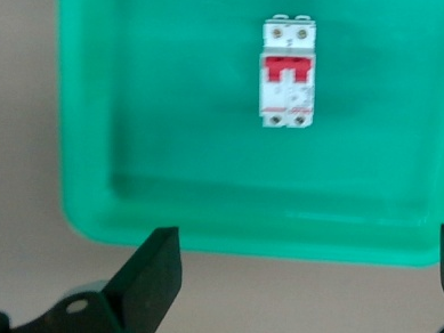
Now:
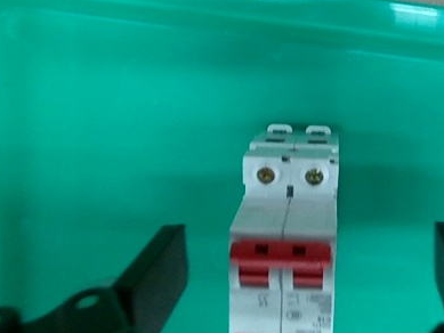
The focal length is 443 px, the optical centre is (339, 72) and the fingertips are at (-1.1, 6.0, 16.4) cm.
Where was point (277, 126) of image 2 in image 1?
[279, 15]
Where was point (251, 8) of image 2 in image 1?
out of view
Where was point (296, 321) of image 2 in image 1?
[294, 100]
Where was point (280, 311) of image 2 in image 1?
[286, 96]
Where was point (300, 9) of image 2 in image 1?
out of view
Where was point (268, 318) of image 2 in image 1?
[280, 99]
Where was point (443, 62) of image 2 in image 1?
out of view
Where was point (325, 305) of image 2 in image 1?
[309, 92]
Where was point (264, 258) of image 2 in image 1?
[279, 65]
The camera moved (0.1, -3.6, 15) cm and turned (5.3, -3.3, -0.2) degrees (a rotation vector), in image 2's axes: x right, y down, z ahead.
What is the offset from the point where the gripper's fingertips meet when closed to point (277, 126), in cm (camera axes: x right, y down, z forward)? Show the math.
Same point in image 1: (279, 15)
Lens distortion: small
Corrected for the turn = (279, 15) rotated by (-5.3, 3.3, 0.2) degrees = (305, 56)
Disparity in y = 56 - 126 = -70 px
Pixels from centre = 56 - 72 = -16 px
Depth = (focal length * move down - pixels from centre * move ahead) / disparity = (443 * (-3.6) - (-16) * 15) / (-70) = (-1594.8 - (-240)) / (-70) = -1354.8 / (-70) = 19.4 cm
Right of the camera = (x - centre x) * depth / focal length = (277 - 339) * 19.4 / 443 = -2.7 cm
Down from the camera = (y - centre y) * depth / focal length = (126 - 72) * 19.4 / 443 = 2.4 cm
Offset = (right, down, depth) - fingertips = (-2.7, 2.4, 19.4) - (-1.1, 6.0, 16.4) = (-1.6, -3.6, 3.0) cm
Between the fingers? no
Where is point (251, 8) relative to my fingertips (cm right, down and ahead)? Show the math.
Same point in image 1: out of view, so can't triangulate
Depth ~ 16.5 cm
Right of the camera = (x - centre x) * depth / focal length = (251 - 339) * 16.5 / 443 = -3.3 cm
Down from the camera = (y - centre y) * depth / focal length = (8 - 72) * 16.5 / 443 = -2.4 cm
Offset = (right, down, depth) - fingertips = (-3.3, -2.4, 16.5) - (-1.1, 6.0, 16.4) = (-2.2, -8.4, 0.1) cm
Between the fingers? no
